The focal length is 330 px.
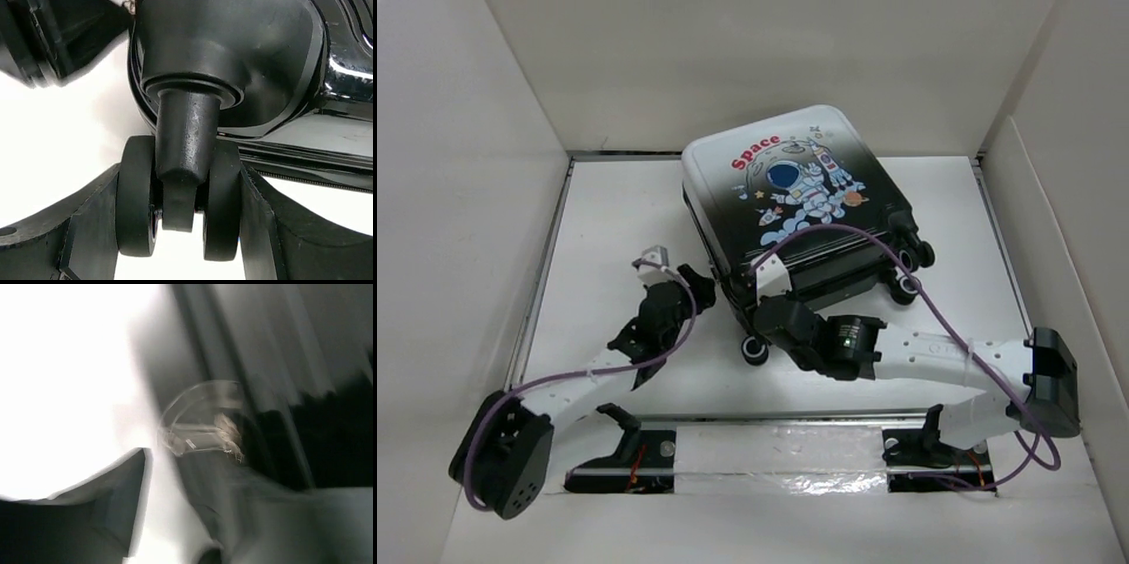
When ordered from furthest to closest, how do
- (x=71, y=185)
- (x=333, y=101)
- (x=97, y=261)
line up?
(x=71, y=185), (x=333, y=101), (x=97, y=261)

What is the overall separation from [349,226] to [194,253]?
0.165 meters

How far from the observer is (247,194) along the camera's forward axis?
11.6 centimetres

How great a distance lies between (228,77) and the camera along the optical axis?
0.126m

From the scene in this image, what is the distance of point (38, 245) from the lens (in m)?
0.067

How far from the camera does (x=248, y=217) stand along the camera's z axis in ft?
0.384

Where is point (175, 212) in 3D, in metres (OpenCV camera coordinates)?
(-0.004, 0.029, 0.133)

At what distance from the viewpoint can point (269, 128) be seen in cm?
16.3

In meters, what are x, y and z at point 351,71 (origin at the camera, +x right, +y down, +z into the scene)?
(0.073, -0.030, 0.142)

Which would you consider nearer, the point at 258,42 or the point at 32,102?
the point at 258,42

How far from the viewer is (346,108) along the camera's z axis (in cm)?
14.7

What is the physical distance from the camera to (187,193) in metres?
0.127

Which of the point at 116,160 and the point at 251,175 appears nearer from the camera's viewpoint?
the point at 251,175

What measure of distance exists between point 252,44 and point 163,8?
0.126 feet

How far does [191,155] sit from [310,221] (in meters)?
0.052

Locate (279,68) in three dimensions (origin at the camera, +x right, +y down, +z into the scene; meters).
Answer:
(0.040, -0.031, 0.139)

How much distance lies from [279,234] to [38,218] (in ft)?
0.207

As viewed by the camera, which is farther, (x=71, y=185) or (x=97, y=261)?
(x=71, y=185)

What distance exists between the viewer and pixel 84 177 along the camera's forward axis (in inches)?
13.03

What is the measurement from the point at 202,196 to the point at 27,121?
270mm

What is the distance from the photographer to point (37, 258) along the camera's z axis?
0.216 ft

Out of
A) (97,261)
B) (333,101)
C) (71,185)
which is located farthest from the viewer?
(71,185)

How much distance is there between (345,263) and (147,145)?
0.101 m
